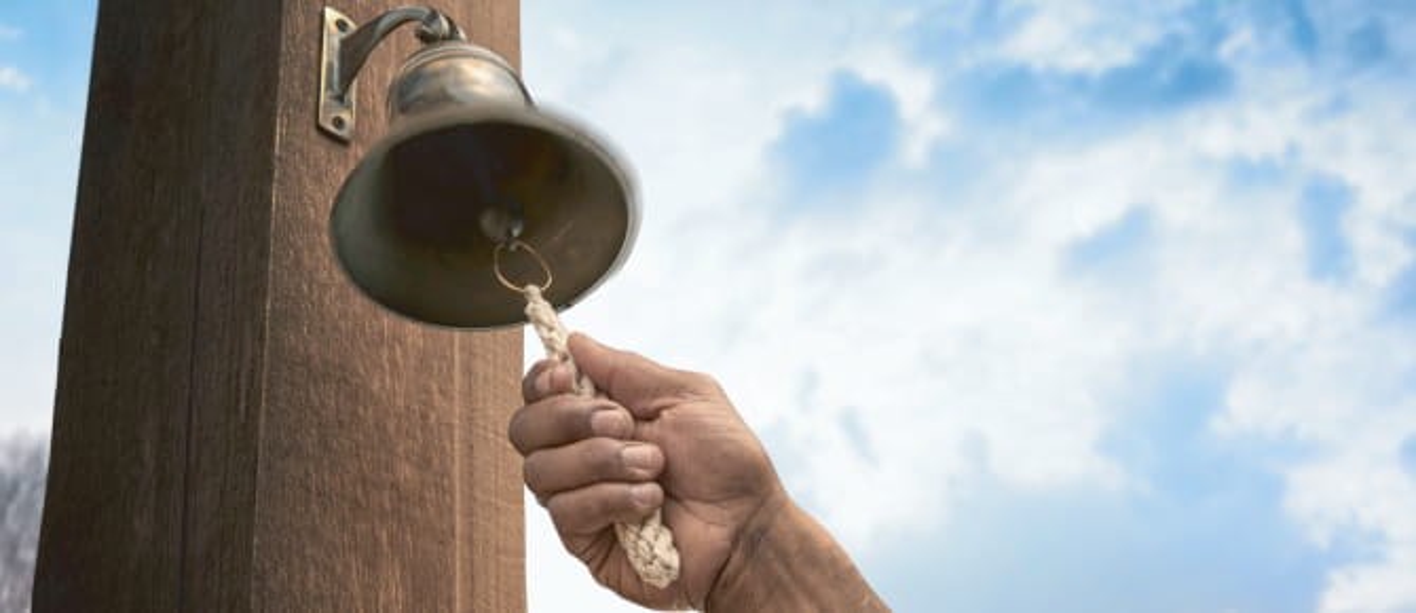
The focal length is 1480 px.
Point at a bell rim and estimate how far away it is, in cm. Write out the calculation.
Position in the image: (512, 119)
Opposite edges: (334, 199), (635, 182)
Size in pixels = sqrt((635 - 334)**2 + (199 - 182)**2) = 301 px
Actual size ~ 12.4 cm
Depth = focal length * actual size / size in pixels = 1480 * 12.4 / 301 = 61.0 cm
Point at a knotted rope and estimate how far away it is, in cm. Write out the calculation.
Position in the image: (630, 535)
Opposite edges: (529, 286), (666, 586)
Size in pixels = sqrt((666 - 529)**2 + (586 - 286)**2) = 330 px
Actual size ~ 14.6 cm
Depth = focal length * actual size / size in pixels = 1480 * 14.6 / 330 = 65.5 cm
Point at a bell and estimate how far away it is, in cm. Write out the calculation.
Position in the image: (478, 197)
Opposite edges: (349, 176), (637, 225)
Size in pixels = sqrt((637 - 349)**2 + (225 - 176)**2) = 292 px
Actual size ~ 13.1 cm
Depth = focal length * actual size / size in pixels = 1480 * 13.1 / 292 = 66.4 cm
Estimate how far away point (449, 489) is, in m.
0.750
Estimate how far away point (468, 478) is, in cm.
76.3
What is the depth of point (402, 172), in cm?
65.5
